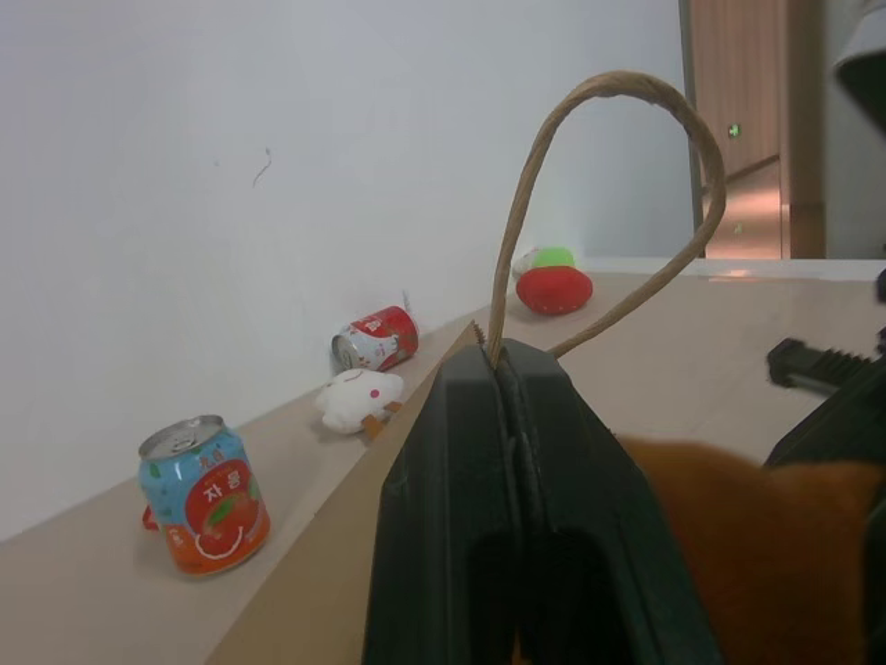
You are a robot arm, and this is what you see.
> Suppose a coordinate system puts the toy at a higher x than the twisted handle. Toward which image side, left or right, does x increase?
left
> With the gripper at the image centre, which of its sides is more likely to bump the twisted handle, right or left?
right
> With depth measured from the camera, does `depth(the twisted handle) < depth(the toy)` hold?
yes
> If the photo is rotated 90 degrees clockwise, which ends up farther left: the toy or the twisted handle?
the toy
